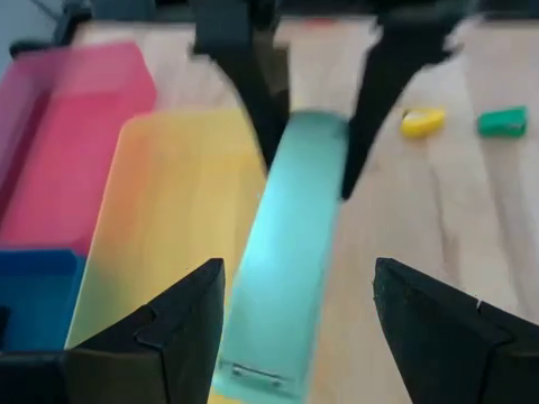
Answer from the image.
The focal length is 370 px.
Lining my fingers up with the blue bin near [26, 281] takes a sideways move of 10.4 inches to the left.
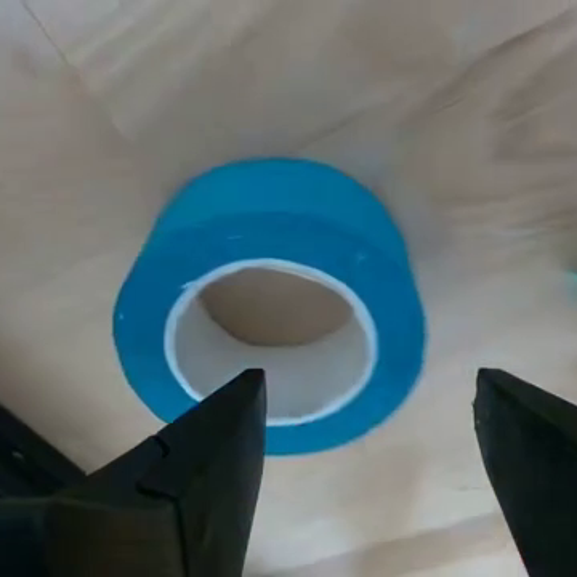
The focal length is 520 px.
Lining my fingers up with the blue tape roll near [276, 210] takes a sideways move of 0.7 inches to the left.
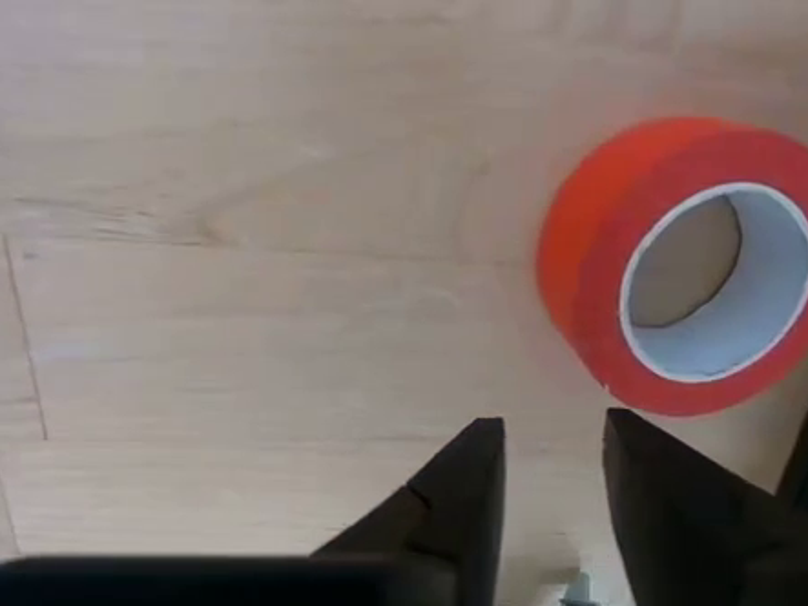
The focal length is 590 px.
Lining my fingers up with the red tape roll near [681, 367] takes a sideways move of 1.3 inches to the right.
